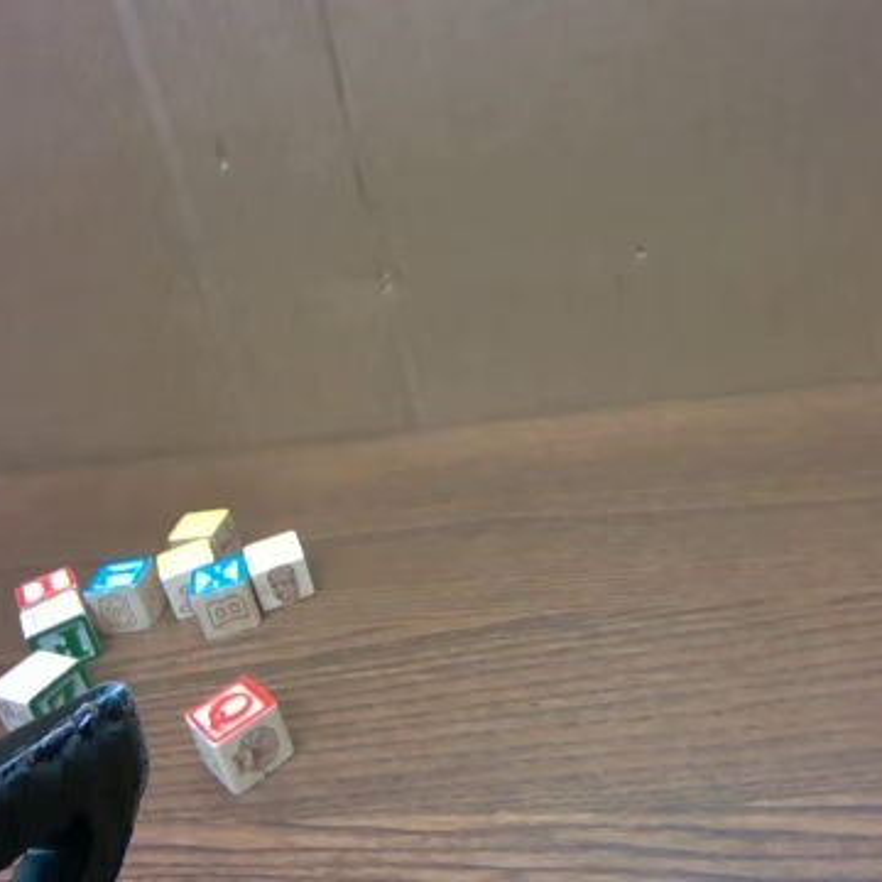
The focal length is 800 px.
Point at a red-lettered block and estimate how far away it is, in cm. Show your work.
Position in the image: (238, 721)
Endpoints: (216, 693), (266, 772)
Size in the image = sqrt((266 - 216)**2 + (772 - 693)**2) = 93 px
Real size ~ 4.0 cm
Depth = focal length * real size / size in the image = 800 * 4.0 / 93 = 34.4 cm
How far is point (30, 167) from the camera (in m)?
0.594
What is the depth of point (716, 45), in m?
0.521
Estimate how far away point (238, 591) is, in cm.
43.1
